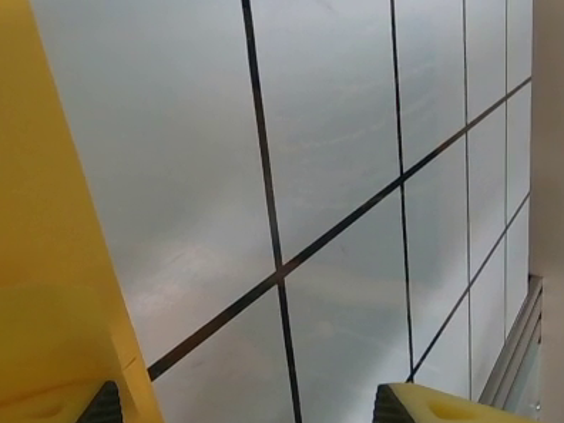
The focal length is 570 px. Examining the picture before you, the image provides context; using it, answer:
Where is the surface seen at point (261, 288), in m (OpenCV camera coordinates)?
(-0.006, 0.022, 0.164)

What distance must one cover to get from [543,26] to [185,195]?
489 mm

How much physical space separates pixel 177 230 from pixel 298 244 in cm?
5.7

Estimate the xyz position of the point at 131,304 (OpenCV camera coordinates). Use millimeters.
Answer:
(-33, 20, 121)

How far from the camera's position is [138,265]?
12.2cm

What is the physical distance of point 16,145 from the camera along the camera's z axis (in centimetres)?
9.6

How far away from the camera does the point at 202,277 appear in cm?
14.1

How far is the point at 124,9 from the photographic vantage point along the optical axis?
0.370ft

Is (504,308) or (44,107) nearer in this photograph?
(44,107)

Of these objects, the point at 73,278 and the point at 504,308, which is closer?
the point at 73,278

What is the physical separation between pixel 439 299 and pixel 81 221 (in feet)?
0.795

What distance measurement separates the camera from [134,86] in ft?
0.383

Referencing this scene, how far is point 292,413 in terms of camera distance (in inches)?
7.32

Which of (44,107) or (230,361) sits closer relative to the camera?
(44,107)

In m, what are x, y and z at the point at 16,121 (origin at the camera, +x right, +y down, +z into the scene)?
(-0.047, -0.016, 0.095)

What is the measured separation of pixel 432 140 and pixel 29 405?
23.7 centimetres

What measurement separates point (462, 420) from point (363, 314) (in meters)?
0.150

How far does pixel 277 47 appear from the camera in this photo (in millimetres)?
160

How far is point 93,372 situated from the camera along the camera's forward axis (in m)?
0.099

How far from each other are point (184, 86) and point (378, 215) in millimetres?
122

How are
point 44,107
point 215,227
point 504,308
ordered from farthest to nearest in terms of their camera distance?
point 504,308
point 215,227
point 44,107

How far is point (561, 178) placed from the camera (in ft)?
1.830

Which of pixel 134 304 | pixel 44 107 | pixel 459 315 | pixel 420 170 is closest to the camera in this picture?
pixel 44 107
